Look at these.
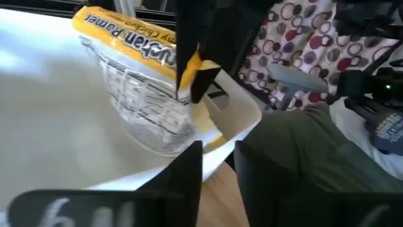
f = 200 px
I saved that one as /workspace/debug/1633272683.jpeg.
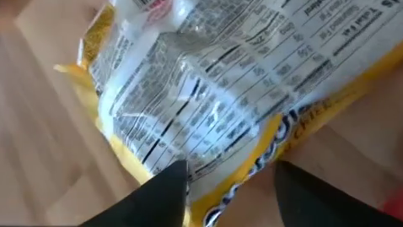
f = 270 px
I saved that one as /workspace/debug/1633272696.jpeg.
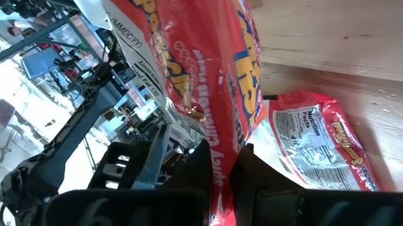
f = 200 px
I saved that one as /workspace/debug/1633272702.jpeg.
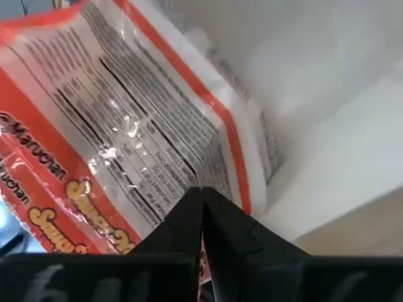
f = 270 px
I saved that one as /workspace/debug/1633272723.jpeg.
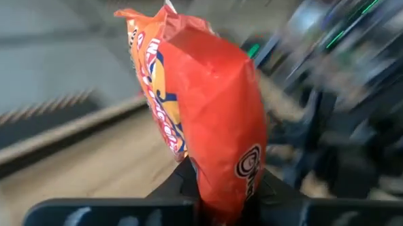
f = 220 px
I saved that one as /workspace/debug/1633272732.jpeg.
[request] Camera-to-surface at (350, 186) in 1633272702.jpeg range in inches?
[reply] 8.0
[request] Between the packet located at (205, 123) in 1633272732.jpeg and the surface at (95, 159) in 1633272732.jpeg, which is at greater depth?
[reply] surface at (95, 159) in 1633272732.jpeg
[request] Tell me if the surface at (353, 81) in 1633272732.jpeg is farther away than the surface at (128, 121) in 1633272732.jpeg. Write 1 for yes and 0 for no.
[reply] 1
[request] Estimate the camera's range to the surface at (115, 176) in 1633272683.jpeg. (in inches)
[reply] 6.6
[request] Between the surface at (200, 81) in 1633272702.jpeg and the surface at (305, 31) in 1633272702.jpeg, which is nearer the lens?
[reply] surface at (200, 81) in 1633272702.jpeg
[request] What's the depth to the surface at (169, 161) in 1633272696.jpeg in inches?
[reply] 4.4
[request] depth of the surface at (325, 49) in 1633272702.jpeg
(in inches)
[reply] 6.1
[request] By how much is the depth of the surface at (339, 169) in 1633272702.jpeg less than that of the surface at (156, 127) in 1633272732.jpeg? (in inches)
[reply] 12.5
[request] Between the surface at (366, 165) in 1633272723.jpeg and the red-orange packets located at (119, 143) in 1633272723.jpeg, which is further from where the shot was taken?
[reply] surface at (366, 165) in 1633272723.jpeg
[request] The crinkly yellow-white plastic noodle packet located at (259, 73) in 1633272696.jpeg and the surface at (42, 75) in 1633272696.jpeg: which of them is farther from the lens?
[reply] surface at (42, 75) in 1633272696.jpeg
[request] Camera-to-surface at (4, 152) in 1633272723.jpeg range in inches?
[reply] 3.8
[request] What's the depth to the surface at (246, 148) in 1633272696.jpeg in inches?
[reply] 3.9
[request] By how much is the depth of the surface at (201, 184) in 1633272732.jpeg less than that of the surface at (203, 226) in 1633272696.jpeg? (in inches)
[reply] 1.5
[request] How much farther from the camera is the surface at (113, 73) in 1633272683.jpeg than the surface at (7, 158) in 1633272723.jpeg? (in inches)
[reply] 2.4
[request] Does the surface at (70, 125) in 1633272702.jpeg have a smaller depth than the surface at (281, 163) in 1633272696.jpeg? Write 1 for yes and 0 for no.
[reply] 0
